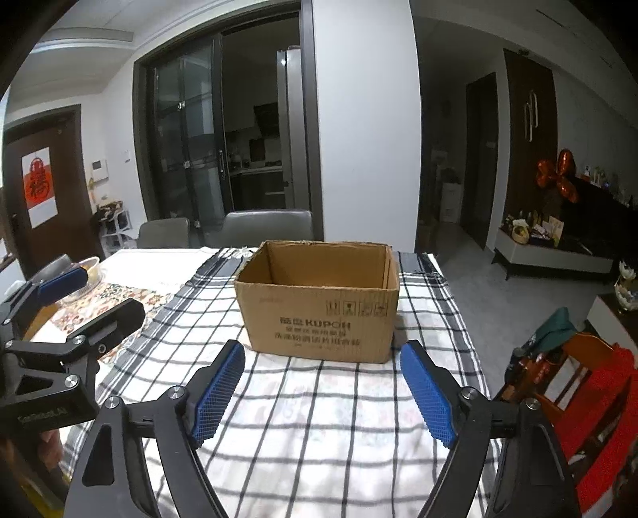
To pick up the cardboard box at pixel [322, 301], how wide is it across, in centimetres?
22.8
